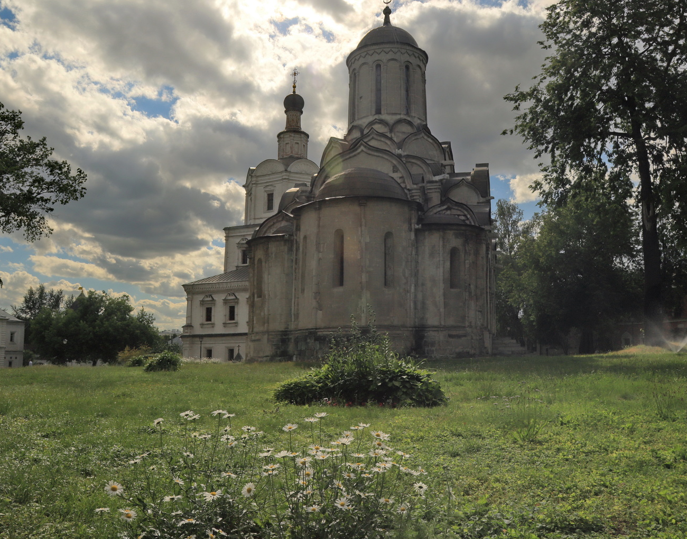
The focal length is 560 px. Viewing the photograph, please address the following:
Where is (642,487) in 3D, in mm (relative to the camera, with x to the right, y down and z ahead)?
(2736, 1994, 5193)

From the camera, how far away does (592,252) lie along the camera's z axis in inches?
1301

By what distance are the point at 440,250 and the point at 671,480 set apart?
1745 cm

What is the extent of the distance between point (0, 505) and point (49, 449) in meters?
1.82

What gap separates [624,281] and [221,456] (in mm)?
32341

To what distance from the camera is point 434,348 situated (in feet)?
71.9

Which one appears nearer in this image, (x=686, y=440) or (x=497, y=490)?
(x=497, y=490)

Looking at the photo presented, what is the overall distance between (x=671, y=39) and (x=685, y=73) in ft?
4.31

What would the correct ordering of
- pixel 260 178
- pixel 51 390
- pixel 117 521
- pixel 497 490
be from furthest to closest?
pixel 260 178 → pixel 51 390 → pixel 497 490 → pixel 117 521

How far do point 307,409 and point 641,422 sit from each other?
494 centimetres

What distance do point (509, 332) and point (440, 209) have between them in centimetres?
2918

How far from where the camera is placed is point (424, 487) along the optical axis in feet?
13.5

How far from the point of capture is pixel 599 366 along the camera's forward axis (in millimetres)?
14995

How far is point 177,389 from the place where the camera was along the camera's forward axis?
12.4 m

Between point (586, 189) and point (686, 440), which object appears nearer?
point (686, 440)

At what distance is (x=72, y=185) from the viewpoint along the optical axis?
18.2m

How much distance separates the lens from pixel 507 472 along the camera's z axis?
5.81m

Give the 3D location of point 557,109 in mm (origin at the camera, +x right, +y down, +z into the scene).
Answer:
(7214, -5407, 19023)

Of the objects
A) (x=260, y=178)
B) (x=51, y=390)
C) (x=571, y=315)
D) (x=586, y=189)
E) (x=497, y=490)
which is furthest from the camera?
(x=260, y=178)

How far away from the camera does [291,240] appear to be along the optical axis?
24702mm

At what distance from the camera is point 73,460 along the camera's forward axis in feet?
19.3

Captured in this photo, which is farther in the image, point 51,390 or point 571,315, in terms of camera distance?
point 571,315

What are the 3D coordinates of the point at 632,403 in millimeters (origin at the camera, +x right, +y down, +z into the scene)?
(4554, 2112, 8914)
